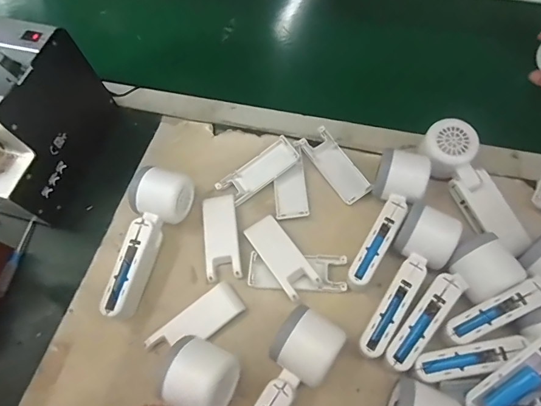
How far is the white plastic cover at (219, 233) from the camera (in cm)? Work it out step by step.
Edge pixels: (207, 198), (216, 280)
True size ≈ 9.4 cm
Size in pixels = √((216 - 207)² + (280 - 198)²) = 82 px
Focal length ≈ 380 px
Distance from the camera = focal length × true size / size in pixels = 380 × 9.4 / 82 = 43.6 cm
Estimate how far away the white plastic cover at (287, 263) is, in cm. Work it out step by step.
Edge pixels: (245, 229), (298, 300)
True size ≈ 9.7 cm
Size in pixels = √((298 - 245)² + (300 - 229)²) = 89 px
Distance from the camera = focal length × true size / size in pixels = 380 × 9.7 / 89 = 41.4 cm
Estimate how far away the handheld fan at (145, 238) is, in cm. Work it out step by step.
Edge pixels: (161, 168), (124, 318)
True size ≈ 16.9 cm
Size in pixels = √((161 - 124)² + (318 - 168)²) = 154 px
Distance from the camera = focal length × true size / size in pixels = 380 × 16.9 / 154 = 41.7 cm
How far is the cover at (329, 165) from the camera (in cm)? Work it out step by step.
Edge pixels: (303, 138), (355, 202)
True size ≈ 10.2 cm
Size in pixels = √((355 - 303)² + (202 - 138)²) = 82 px
Distance from the camera = focal length × true size / size in pixels = 380 × 10.2 / 82 = 47.3 cm
